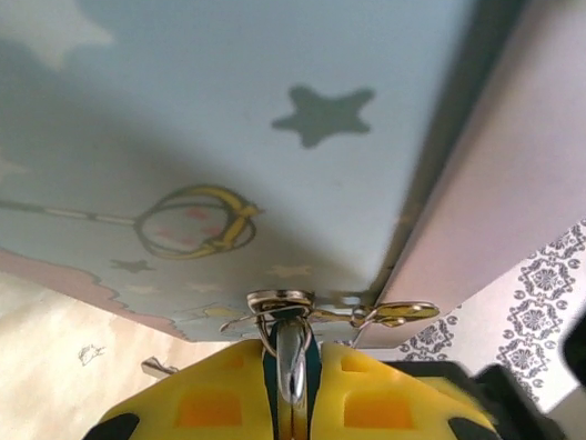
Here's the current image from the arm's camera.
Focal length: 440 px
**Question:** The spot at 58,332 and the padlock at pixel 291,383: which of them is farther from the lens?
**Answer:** The spot at 58,332

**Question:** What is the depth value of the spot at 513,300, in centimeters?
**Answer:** 61.7cm

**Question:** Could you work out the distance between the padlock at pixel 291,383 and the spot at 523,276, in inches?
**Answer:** 24.9in

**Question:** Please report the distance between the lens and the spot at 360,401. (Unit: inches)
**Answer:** 2.8in

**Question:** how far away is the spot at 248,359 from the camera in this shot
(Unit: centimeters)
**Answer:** 8.3cm

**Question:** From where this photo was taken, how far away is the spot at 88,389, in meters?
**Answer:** 0.162m

